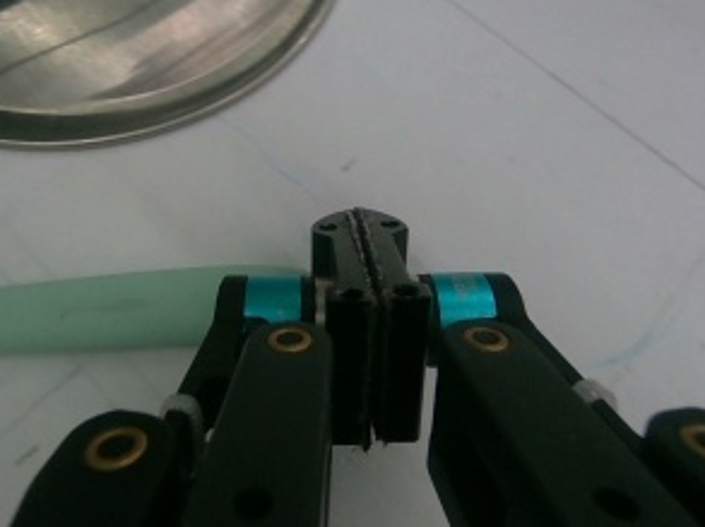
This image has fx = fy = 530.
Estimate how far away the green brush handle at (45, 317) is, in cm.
11.1
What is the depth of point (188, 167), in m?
0.121
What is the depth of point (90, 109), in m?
0.120
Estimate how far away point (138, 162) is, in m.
0.121
